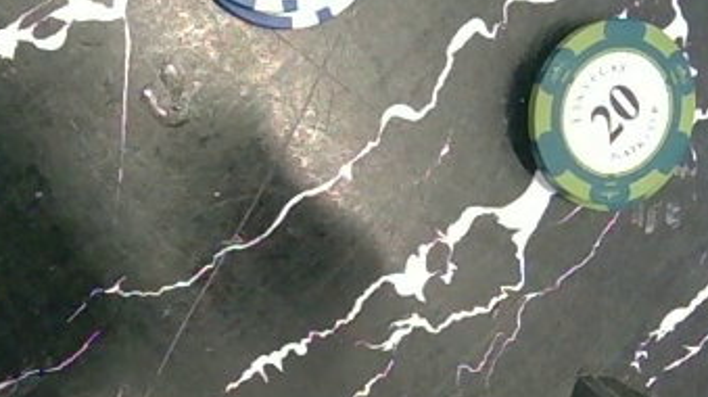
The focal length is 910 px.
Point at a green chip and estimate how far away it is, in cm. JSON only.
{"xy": [615, 105], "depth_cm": 19.6}
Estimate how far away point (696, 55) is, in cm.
21.0
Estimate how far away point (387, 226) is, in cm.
20.0
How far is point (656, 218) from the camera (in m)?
0.218
